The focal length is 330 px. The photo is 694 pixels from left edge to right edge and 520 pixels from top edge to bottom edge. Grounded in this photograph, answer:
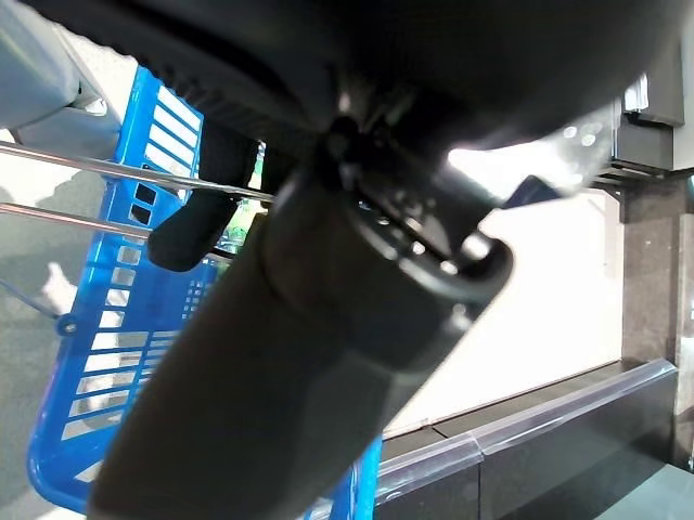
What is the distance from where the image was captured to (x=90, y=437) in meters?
0.28

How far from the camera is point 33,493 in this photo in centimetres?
40.6

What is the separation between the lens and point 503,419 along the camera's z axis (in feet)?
2.17

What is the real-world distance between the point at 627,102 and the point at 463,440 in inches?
32.45

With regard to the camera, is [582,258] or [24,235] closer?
[24,235]

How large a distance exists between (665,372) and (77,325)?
1283 mm

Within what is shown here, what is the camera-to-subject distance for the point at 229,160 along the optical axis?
118 millimetres

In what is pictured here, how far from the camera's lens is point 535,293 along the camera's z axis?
2.765 ft

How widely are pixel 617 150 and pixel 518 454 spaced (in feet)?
2.28

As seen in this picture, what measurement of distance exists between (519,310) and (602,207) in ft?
1.52

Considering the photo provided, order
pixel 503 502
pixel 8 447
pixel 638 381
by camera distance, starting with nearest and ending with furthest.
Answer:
pixel 8 447 → pixel 503 502 → pixel 638 381

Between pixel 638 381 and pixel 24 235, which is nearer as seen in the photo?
pixel 24 235

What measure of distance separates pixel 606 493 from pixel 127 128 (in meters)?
1.15

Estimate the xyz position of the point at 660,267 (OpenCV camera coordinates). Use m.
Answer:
(0.920, -0.022, 0.948)

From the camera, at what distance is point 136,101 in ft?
0.87

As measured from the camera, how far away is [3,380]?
1.297ft

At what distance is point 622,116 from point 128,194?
980 millimetres

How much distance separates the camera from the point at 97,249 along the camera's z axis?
0.26m

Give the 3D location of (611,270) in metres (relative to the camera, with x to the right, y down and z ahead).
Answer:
(0.808, -0.013, 1.001)

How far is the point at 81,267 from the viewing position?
0.43m

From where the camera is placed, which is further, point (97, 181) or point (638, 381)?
point (638, 381)

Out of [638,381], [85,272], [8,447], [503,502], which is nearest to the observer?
[85,272]

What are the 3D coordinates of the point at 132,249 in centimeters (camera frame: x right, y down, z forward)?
(-19.3, -2.2, 29.0)
